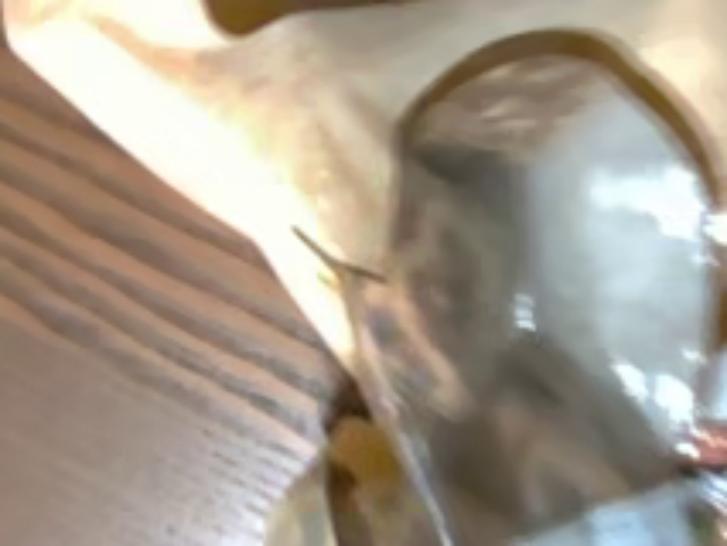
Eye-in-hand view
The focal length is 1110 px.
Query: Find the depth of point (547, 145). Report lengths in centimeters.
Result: Approximately 20.8 centimeters.
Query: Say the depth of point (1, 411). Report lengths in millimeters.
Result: Around 262 millimeters.
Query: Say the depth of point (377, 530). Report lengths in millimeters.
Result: 196 millimeters from the camera.
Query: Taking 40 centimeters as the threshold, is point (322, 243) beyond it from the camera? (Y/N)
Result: N
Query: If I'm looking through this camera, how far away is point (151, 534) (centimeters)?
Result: I'd say 26.1 centimeters.
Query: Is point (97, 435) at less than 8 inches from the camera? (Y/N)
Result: N
